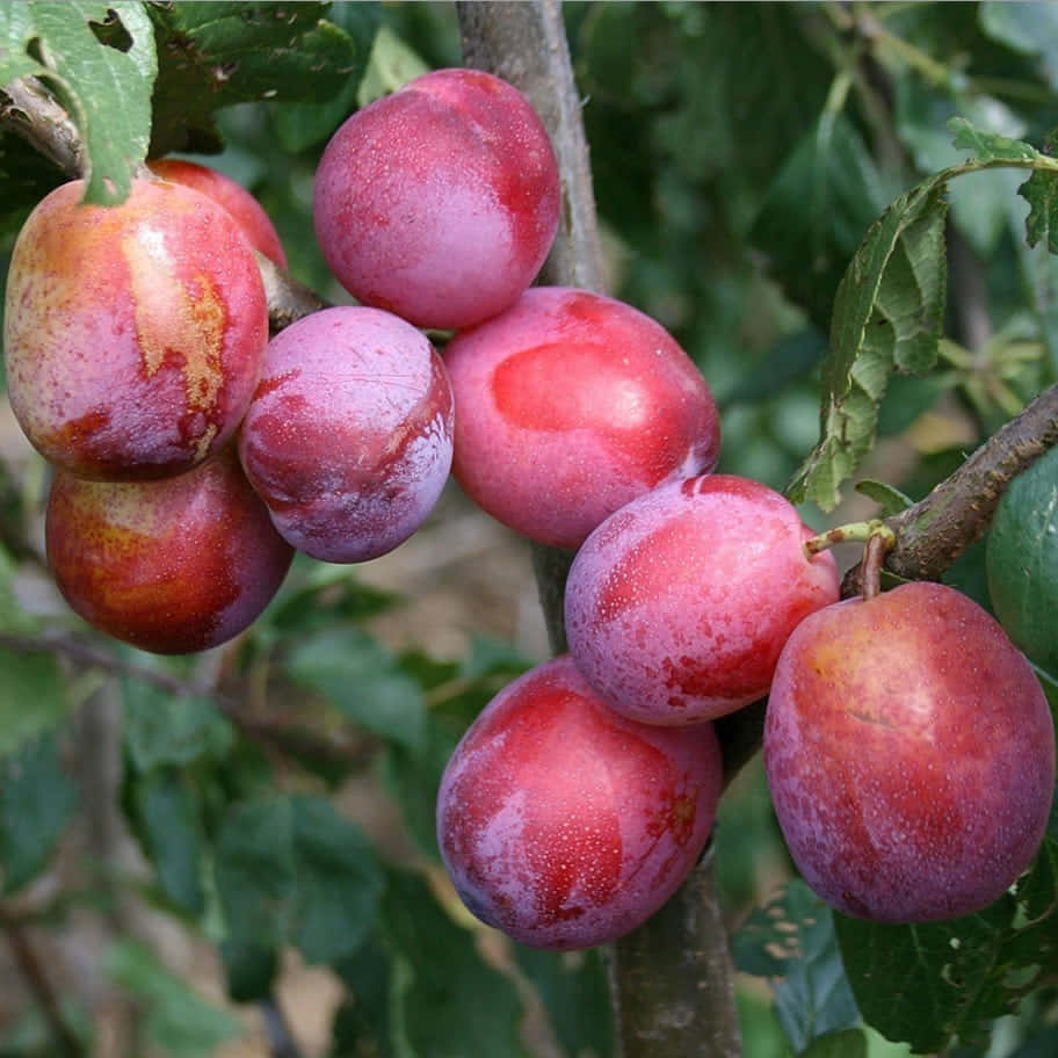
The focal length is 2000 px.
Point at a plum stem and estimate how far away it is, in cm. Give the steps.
Pixel: (852, 536)
Edge pixels: (804, 543), (892, 530)
Size in the image = √((892 - 804)² + (543 - 530)²) = 89 px
Physical size ≈ 1.2 cm
Depth = focal length × physical size / size in the image = 2000 × 1.2 / 89 = 27.0 cm
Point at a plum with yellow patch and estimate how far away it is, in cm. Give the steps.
Pixel: (572, 811)
Edge pixels: (442, 846), (720, 772)
Size in the image = √((720 - 442)² + (846 - 772)²) = 288 px
Physical size ≈ 4.3 cm
Depth = focal length × physical size / size in the image = 2000 × 4.3 / 288 = 29.9 cm
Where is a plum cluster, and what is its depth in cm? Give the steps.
Pixel: (549, 468)
Edge pixels: (45, 200), (1012, 882)
Size in the image = √((1012 - 45)² + (882 - 200)²) = 1183 px
Physical size ≈ 17.4 cm
Depth = focal length × physical size / size in the image = 2000 × 17.4 / 1183 = 29.4 cm
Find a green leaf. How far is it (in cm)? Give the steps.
Pixel: (877, 334)
Edge pixels: (817, 501), (935, 176)
Size in the image = √((935 - 817)² + (501 - 176)²) = 346 px
Physical size ≈ 5.4 cm
Depth = focal length × physical size / size in the image = 2000 × 5.4 / 346 = 31.2 cm
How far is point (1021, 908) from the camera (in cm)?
31.6
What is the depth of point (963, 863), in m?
0.27
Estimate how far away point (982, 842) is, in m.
0.27
